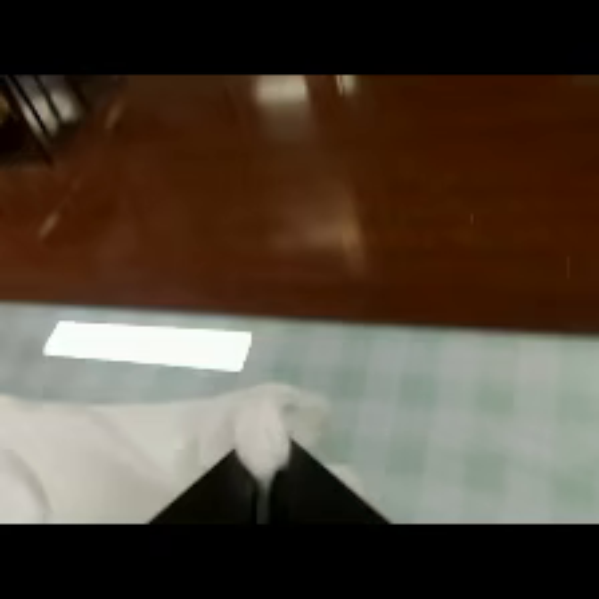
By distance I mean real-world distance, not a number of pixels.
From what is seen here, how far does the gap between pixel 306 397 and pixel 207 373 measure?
0.136 meters

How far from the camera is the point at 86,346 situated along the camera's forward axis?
33.48 inches

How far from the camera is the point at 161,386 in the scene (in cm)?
77.0

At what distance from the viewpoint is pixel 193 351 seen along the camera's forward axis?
79.2 centimetres

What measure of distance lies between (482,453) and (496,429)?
1.20 inches

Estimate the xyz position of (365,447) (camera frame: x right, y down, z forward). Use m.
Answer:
(0.110, 0.119, 0.645)

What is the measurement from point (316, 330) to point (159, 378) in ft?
0.684

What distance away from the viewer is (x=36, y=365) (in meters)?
0.853

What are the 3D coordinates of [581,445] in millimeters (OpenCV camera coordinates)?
(307, 106, 588)

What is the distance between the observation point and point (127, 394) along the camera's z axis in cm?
77.9

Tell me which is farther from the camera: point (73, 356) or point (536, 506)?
point (73, 356)

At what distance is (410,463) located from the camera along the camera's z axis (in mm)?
621

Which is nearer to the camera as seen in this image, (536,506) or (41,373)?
(536,506)

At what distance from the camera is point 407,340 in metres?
0.710

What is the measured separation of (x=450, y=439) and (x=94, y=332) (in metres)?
0.499

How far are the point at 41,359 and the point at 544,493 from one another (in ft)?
2.120

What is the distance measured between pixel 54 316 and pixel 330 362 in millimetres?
429

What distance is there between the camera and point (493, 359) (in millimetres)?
666

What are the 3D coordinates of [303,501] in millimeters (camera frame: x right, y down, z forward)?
(10, 40, 147)

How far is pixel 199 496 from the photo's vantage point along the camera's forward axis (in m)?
0.148
